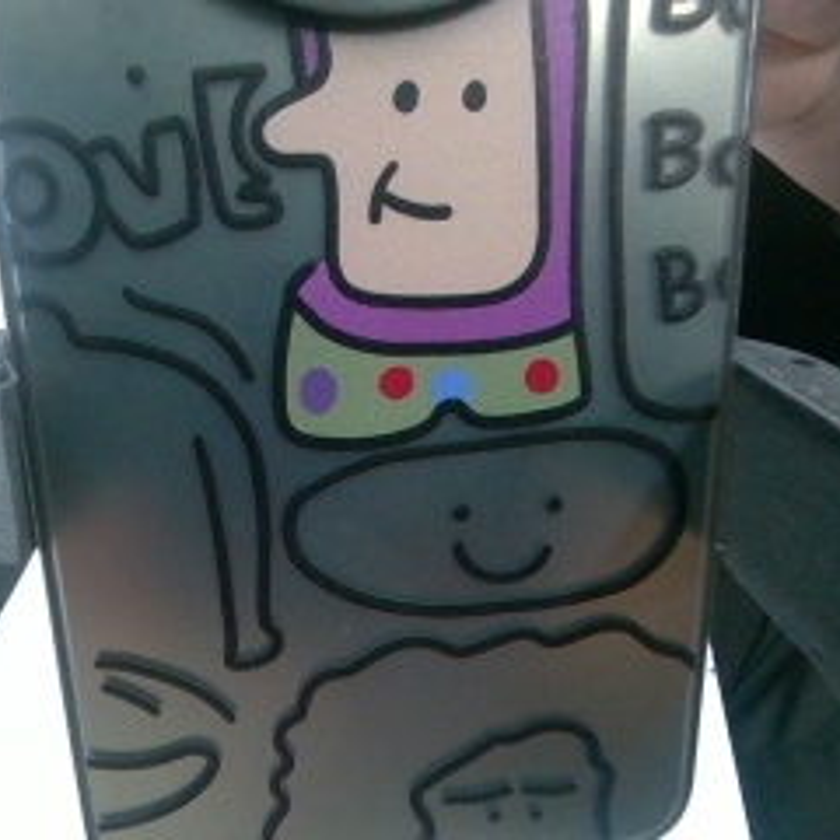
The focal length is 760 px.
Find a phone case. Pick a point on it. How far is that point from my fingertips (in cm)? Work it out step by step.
Where the fingertips would meet: at (366, 387), depth ≈ 10.8 cm
Phone case: at (365, 215), depth ≈ 7.2 cm
Ahead = object depth − fingertip depth = 7.2 − 10.8 = -3.6 cm
Right of the fingertips ≈ -0.2 cm
Down from the fingertips ≈ -1.5 cm
Straight-line distance = √(ahead² + right² + down²) = √((-3.6)² + (-0.2)² + (-1.5)²) = 3.9 cm
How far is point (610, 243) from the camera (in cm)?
7.5
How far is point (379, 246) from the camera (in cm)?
7.3
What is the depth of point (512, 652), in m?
0.085
